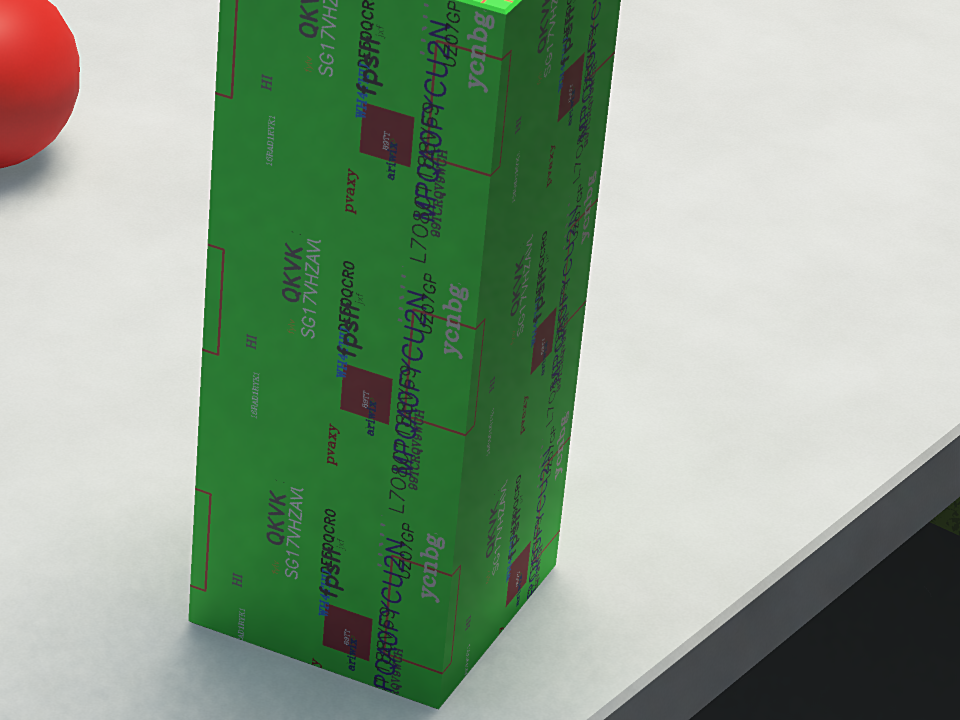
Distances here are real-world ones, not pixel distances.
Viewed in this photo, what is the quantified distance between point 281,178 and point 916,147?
39.2cm

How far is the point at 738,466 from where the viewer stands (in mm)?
1063

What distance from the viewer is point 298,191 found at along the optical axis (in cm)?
89.5

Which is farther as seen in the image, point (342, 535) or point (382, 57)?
point (342, 535)

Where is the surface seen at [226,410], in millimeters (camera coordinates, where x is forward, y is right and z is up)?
(937, -64, -13)

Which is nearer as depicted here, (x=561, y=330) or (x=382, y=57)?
(x=382, y=57)

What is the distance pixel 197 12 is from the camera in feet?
4.184

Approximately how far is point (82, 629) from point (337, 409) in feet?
0.338

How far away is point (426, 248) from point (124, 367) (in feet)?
0.707

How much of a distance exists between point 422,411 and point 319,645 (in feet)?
0.276

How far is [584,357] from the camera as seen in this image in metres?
1.106

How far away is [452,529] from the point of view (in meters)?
0.924

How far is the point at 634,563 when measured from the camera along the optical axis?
1017mm

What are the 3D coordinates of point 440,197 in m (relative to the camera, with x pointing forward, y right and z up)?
(0.878, -0.009, 0.039)

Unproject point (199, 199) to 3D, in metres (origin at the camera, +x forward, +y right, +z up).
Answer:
(1.166, -0.089, 0.051)

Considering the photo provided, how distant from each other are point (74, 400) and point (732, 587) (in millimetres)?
199

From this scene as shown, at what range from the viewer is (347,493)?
3.060 ft

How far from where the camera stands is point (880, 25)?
1311mm

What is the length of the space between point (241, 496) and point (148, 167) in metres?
0.256

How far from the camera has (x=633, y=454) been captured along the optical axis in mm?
1063
